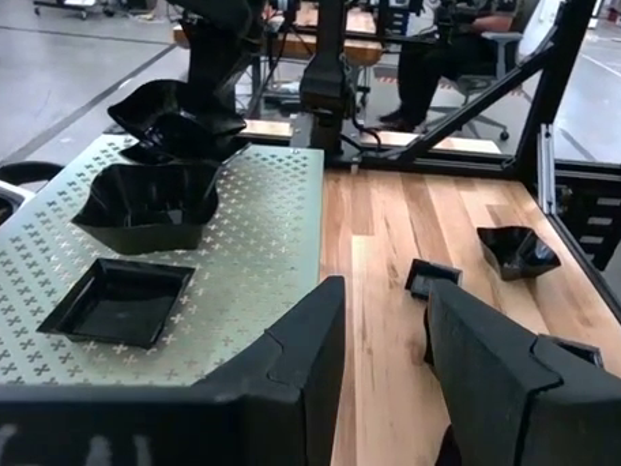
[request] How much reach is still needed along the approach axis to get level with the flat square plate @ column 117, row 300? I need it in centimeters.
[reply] 13.1
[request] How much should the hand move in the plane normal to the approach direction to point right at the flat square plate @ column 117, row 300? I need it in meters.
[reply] left: 0.151; down: 0.075
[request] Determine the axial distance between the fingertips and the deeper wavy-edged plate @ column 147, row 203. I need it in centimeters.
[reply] 22.8
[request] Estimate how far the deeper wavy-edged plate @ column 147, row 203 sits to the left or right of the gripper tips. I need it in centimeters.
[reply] left: 17.2
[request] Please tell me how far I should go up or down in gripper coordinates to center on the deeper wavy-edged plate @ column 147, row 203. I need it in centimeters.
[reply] down: 4.5
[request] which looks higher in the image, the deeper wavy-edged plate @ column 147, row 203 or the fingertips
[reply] the deeper wavy-edged plate @ column 147, row 203
